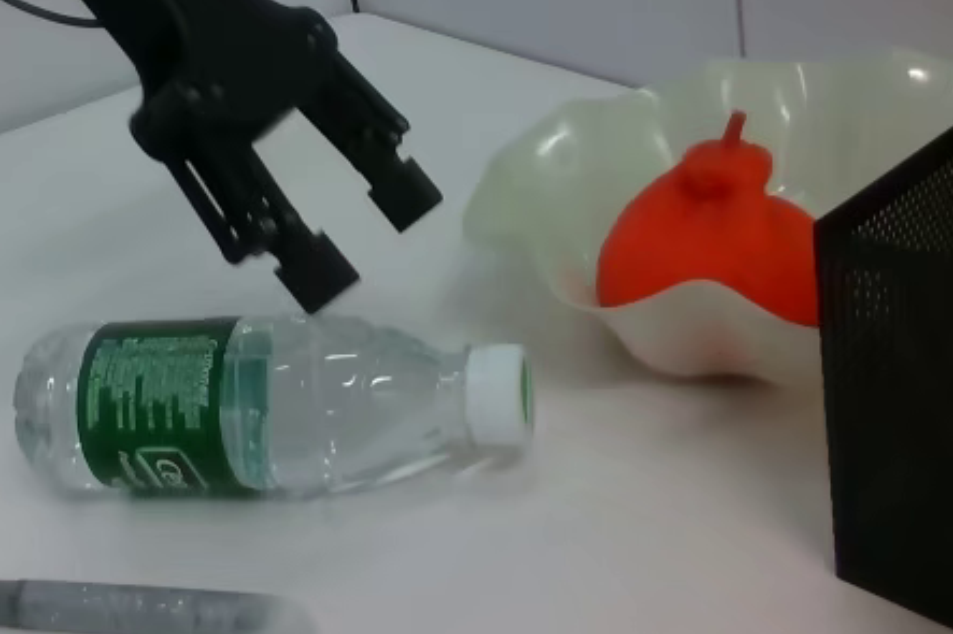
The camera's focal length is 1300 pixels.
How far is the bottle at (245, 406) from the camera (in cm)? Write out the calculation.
True size ≈ 17.8 cm
Endpoints: (16, 406), (532, 406)
Apparent size = 532 - 16 = 516 px
Distance from the camera = focal length × true size / apparent size = 1300 × 17.8 / 516 = 44.8 cm
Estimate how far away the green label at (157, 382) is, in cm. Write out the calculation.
True size ≈ 5.7 cm
Endpoints: (155, 324), (161, 491)
Apparent size = √((161 - 155)² + (491 - 324)²) = 167 px
Distance from the camera = focal length × true size / apparent size = 1300 × 5.7 / 167 = 44.4 cm
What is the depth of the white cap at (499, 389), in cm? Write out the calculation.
True size ≈ 3.1 cm
Endpoints: (499, 347), (499, 445)
Apparent size = 445 - 347 = 98 px
Distance from the camera = focal length × true size / apparent size = 1300 × 3.1 / 98 = 41.1 cm
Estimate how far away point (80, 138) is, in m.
0.85
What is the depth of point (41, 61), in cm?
90.5
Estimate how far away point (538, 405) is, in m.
0.47
